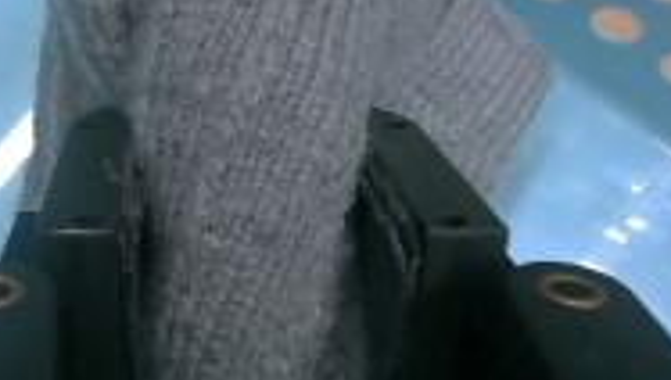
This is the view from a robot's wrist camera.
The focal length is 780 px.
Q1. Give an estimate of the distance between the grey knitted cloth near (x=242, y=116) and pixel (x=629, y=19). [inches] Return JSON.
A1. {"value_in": 3.7}

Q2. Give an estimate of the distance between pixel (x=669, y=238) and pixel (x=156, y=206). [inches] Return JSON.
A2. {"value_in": 4.8}

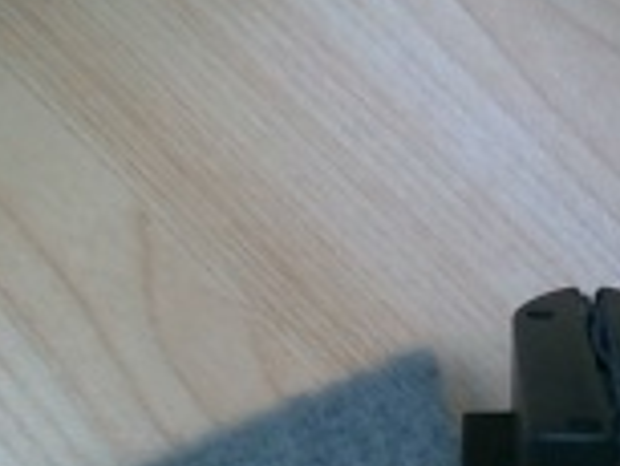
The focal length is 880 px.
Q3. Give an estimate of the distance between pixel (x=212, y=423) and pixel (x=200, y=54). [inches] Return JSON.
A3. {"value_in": 2.3}

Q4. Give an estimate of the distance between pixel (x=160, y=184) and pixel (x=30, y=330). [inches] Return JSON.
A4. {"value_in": 1.1}

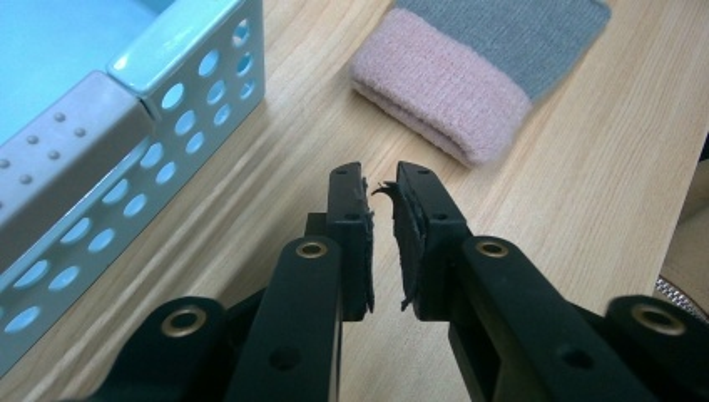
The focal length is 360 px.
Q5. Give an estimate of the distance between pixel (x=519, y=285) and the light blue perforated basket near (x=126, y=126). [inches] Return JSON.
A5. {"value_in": 3.2}

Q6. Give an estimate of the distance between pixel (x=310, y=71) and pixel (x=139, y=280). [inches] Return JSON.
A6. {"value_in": 4.7}

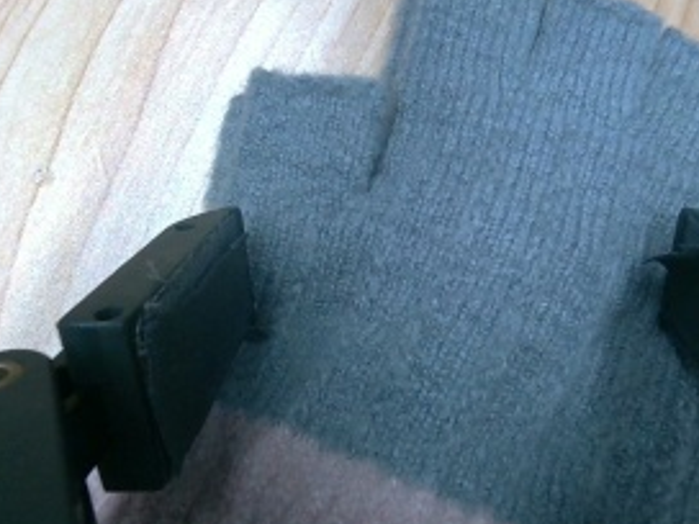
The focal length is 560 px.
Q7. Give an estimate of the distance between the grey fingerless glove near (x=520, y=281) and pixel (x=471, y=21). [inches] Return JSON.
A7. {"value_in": 2.0}

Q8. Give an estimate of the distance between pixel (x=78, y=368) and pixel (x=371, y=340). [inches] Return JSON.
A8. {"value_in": 1.7}

